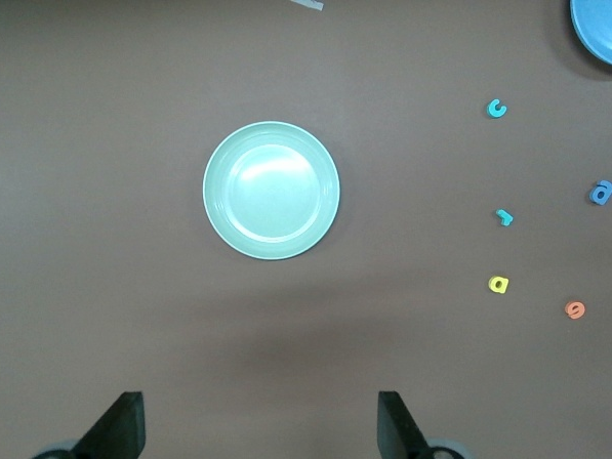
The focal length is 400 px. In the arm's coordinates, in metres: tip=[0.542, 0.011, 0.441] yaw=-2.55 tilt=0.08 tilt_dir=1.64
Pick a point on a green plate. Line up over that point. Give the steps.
Green plate: pixel (271, 190)
Going straight down, the gripper lands at: (292, 246)
Gap right in the picture ≈ -0.030 m
Gap up in the picture ≈ 0.083 m
Picture right, in the arm's axes = (cos(yaw), sin(yaw)) = (cos(-2.55), sin(-2.55)) = (-0.830, -0.558)
Picture up, in the arm's axes = (-sin(yaw), cos(yaw)) = (0.558, -0.830)
Move = gap right * picture right + gap up * picture up = -0.030 * (-0.830, -0.558) + 0.083 * (0.558, -0.830) = (0.071, -0.052) m
Target = tip + move = (0.542, 0.011) + (0.071, -0.052) = (0.613, -0.041) m
Distance to move = sqrt(0.071^2 + (-0.052)^2) = 0.088 m
Lined up before moving (within 0.02 m)? 0.088 >= 0.02, so no
